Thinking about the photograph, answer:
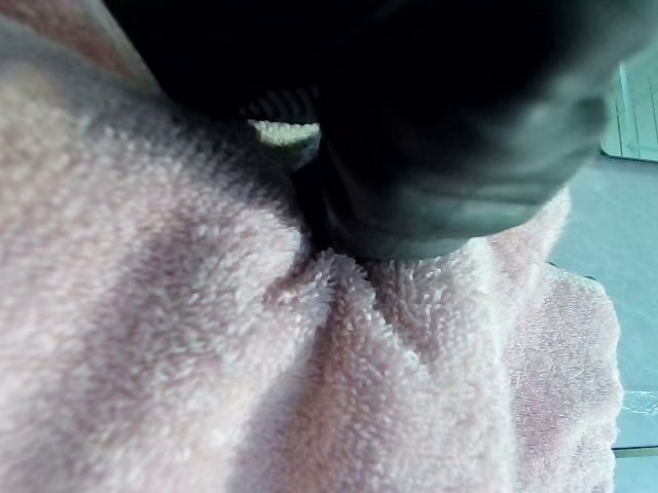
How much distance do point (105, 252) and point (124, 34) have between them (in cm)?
5.5

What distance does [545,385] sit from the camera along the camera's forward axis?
0.375ft

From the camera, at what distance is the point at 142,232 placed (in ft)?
0.250

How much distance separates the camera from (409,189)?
70mm

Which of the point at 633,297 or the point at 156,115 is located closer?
the point at 156,115

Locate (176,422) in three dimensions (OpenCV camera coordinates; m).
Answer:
(-0.037, 0.038, 0.070)

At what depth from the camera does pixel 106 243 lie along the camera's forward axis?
0.073m

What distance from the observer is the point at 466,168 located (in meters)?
0.062

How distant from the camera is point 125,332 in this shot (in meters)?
0.073

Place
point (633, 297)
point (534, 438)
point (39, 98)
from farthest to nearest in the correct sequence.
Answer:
point (633, 297)
point (534, 438)
point (39, 98)

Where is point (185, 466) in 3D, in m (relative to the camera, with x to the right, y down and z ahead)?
(-0.034, 0.048, 0.070)

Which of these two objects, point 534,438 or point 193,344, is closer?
point 193,344

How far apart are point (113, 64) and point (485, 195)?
96mm

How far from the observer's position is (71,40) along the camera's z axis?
0.074m

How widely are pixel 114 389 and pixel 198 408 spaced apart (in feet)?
0.061

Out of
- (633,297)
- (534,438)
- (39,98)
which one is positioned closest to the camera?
(39,98)

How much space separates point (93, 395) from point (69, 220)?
39mm

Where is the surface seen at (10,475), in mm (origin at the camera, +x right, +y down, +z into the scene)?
(-65, 43, 59)

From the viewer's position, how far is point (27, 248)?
0.207 feet

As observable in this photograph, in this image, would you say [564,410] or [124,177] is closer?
[124,177]

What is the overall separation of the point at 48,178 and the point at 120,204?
14 millimetres

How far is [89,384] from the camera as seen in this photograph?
68mm

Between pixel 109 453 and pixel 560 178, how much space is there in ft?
0.367
